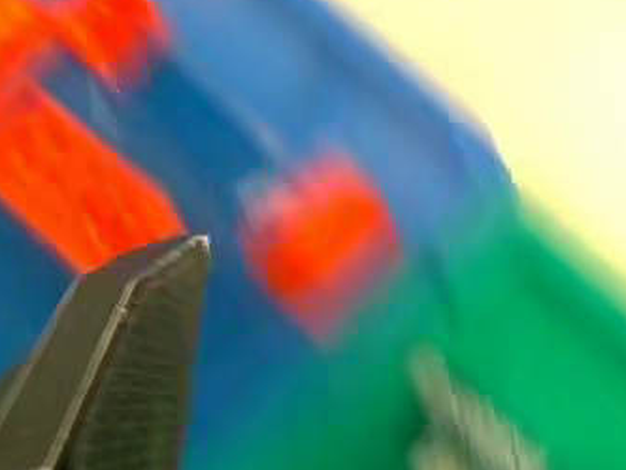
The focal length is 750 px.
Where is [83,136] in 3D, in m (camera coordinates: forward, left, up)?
(0.220, 0.068, 0.029)

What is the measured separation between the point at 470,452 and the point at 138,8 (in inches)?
6.71

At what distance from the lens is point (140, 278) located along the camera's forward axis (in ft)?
0.253

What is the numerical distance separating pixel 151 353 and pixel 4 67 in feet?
0.588

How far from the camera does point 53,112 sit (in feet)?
0.729

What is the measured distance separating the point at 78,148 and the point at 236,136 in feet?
0.153

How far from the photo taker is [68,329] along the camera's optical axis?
0.230 feet

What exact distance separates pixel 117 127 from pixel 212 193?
36 millimetres

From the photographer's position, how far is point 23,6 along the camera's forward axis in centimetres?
23.7

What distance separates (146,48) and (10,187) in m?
0.063

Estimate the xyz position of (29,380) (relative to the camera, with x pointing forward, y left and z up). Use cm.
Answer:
(6.5, 2.5, -1.3)

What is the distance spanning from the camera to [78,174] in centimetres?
21.4

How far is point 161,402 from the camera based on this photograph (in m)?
0.078

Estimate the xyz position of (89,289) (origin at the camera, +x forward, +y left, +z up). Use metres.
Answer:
(0.076, 0.023, -0.006)

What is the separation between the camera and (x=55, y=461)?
0.189ft

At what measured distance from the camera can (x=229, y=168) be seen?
0.222m

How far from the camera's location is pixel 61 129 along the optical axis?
0.721ft
